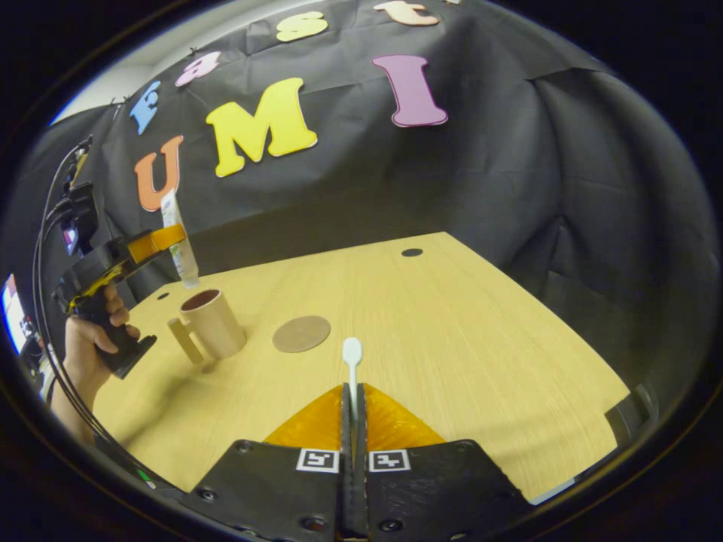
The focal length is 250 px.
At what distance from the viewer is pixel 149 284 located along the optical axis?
0.840 meters

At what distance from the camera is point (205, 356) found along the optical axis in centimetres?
31.3

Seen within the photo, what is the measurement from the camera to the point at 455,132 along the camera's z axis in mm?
530

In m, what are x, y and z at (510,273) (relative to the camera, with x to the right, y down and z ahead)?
(0.486, 0.006, 0.683)

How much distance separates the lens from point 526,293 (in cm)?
32.5

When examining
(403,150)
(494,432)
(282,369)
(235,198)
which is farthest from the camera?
(235,198)

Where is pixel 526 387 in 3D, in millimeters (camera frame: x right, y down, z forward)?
(165, 128, 171)

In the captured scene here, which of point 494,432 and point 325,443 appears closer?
point 325,443

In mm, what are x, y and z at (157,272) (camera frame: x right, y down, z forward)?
(-921, -1, 809)

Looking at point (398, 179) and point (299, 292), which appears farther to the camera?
point (398, 179)

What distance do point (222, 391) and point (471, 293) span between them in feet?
1.319

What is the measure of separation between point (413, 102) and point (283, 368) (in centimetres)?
73.1

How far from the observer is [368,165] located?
61.0cm

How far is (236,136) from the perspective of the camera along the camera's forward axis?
1.938 ft

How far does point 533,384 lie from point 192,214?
993 millimetres

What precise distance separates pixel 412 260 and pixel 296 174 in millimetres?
429

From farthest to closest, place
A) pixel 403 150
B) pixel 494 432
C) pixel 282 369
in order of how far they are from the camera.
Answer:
pixel 403 150 → pixel 282 369 → pixel 494 432

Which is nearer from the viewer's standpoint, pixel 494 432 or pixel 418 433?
pixel 418 433

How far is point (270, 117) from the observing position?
563 millimetres

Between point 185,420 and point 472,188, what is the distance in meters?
0.829

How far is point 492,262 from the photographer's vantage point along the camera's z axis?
685mm

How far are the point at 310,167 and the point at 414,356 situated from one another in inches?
24.04

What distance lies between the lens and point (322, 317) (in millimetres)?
388
